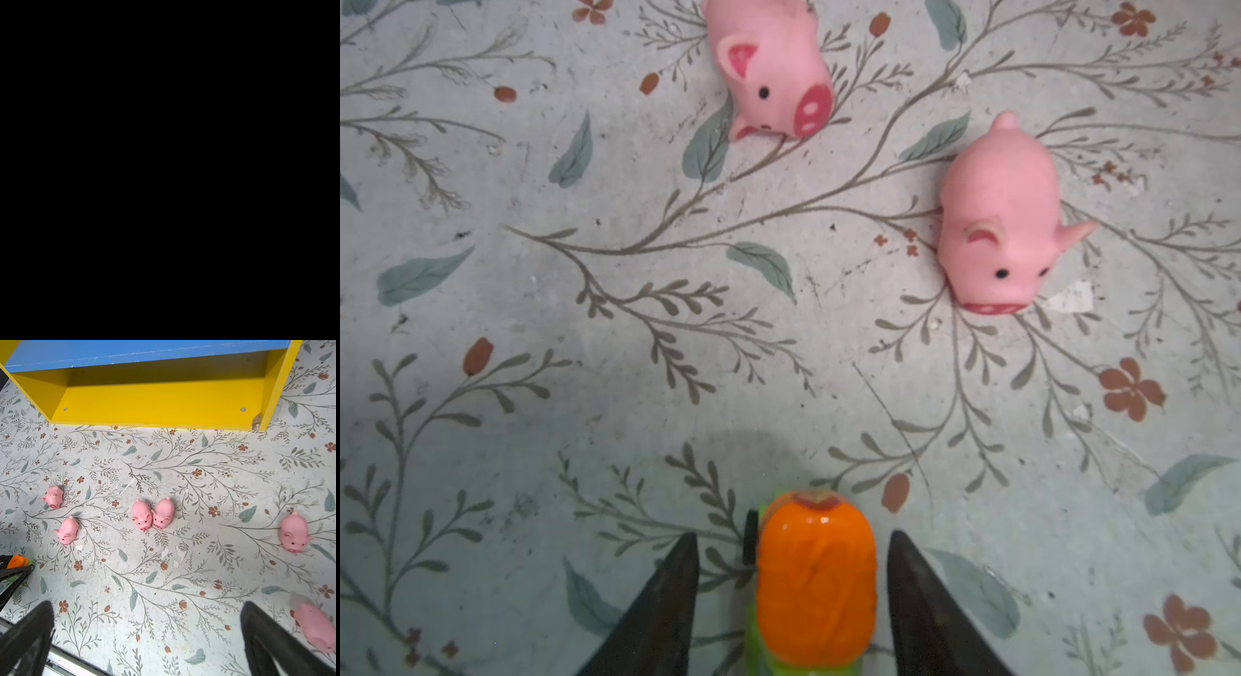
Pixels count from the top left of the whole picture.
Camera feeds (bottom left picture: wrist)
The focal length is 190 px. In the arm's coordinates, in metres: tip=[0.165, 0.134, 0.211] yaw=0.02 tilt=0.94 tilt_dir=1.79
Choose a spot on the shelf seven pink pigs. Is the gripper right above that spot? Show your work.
Shelf seven pink pigs: at (141, 514)
Where the gripper would land: (182, 602)
Error right in the picture ≈ -0.055 m
Error up in the picture ≈ 0.124 m
Picture right, in the arm's axes = (cos(yaw), sin(yaw)) = (cos(0.02), sin(0.02)) = (1.000, 0.020)
Picture up, in the arm's axes = (-sin(yaw), cos(yaw)) = (-0.020, 1.000)
Move = error right × picture right + error up × picture up = -0.055 × (1.000, 0.020) + 0.124 × (-0.020, 1.000) = (-0.057, 0.123) m
New position = tip + move = (0.165, 0.134) + (-0.057, 0.123) = (0.108, 0.257) m
Distance to move = √((-0.057)² + 0.123²) = 0.136 m
Lined up (within 0.02 m)? 0.136 ≥ 0.02, so no
